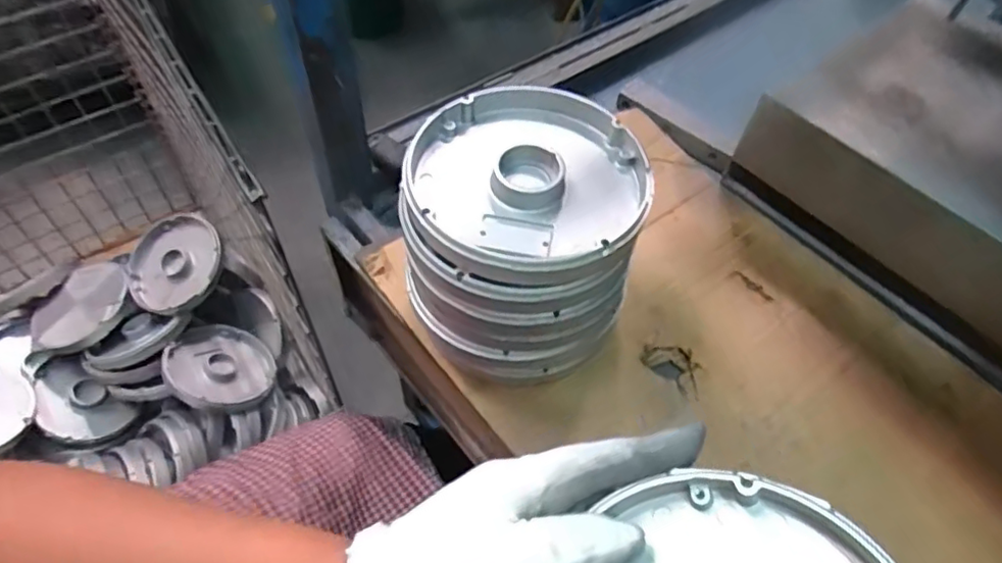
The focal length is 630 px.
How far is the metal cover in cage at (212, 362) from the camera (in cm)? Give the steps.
Opposite edges: (161, 367), (277, 367)
True span ≈ 15.8 cm
Span in the image = 277 − 161 = 116 px
Depth = focal length × true span ÷ span in the image = 630 × 15.8 ÷ 116 = 85.8 cm
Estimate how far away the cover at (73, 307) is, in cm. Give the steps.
Opposite edges: (119, 263), (37, 350)
True span ≈ 16.3 cm
Span in the image = √((119 − 37)² + (350 − 263)²) = 120 px
Depth = focal length × true span ÷ span in the image = 630 × 16.3 ÷ 120 = 85.6 cm
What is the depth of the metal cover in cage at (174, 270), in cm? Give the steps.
Opposite edges: (174, 215), (174, 314)
True span ≈ 13.5 cm
Span in the image = 314 − 215 = 99 px
Depth = focal length × true span ÷ span in the image = 630 × 13.5 ÷ 99 = 85.9 cm
